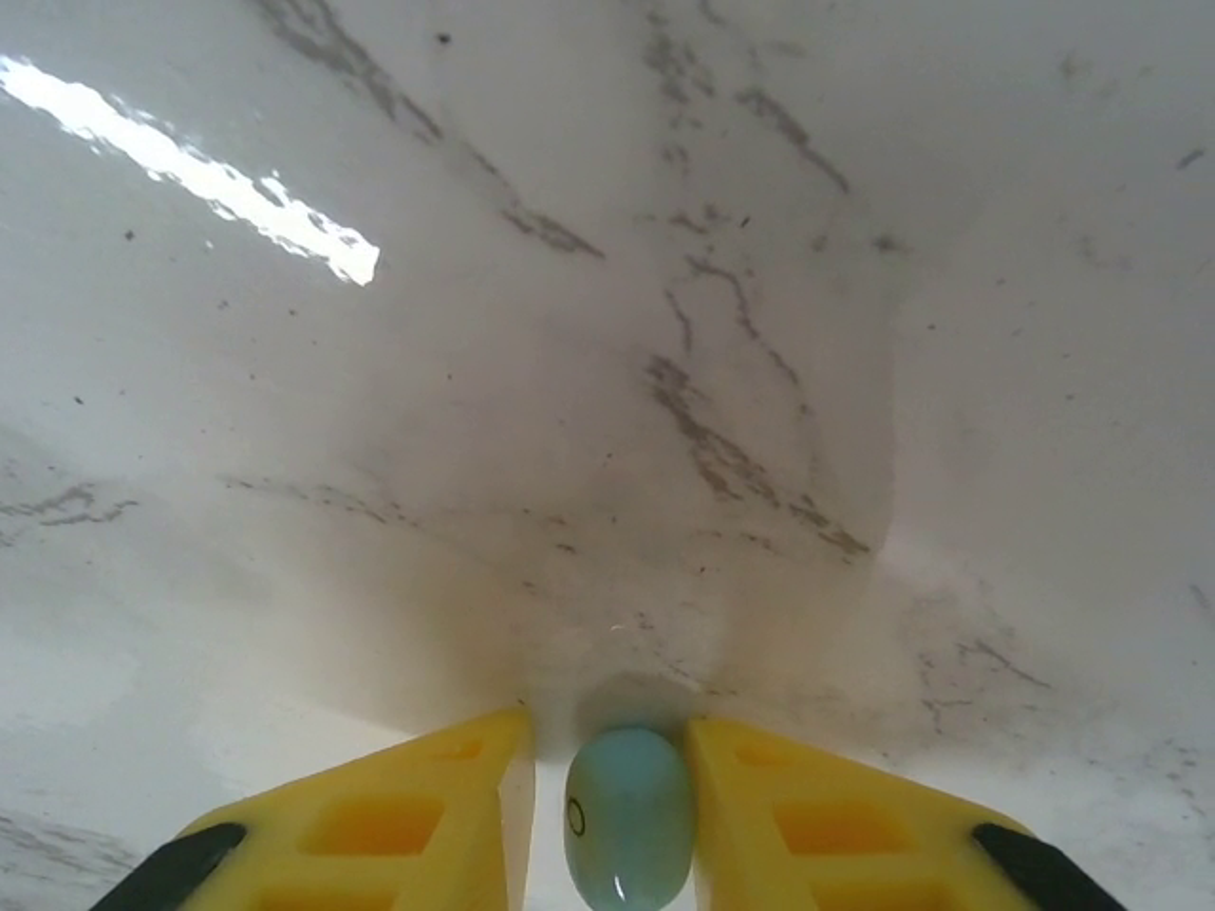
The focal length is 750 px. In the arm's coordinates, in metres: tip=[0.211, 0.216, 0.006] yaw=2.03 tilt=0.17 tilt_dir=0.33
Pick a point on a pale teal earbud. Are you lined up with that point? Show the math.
Pale teal earbud: pixel (629, 826)
Going straight down, the gripper lands at: (610, 745)
Gap right in the image ≈ 0.003 m
Gap up in the image ≈ 0.003 m
Image right, in the arm's axes = (cos(yaw), sin(yaw)) = (cos(2.03), sin(2.03)) = (-0.443, 0.896)
Image up, in the arm's axes = (-sin(yaw), cos(yaw)) = (-0.896, -0.443)
Move = gap right × image right + gap up × image up = 0.003 × (-0.443, 0.896) + 0.003 × (-0.896, -0.443) = (-0.004, 0.001) m
Goal = tip + move = (0.211, 0.216) + (-0.004, 0.001) = (0.207, 0.217) m
Length of the move = √((-0.004)² + 0.001²) = 0.004 m
Lined up (within 0.02 m)? 0.004 < 0.02, so yes
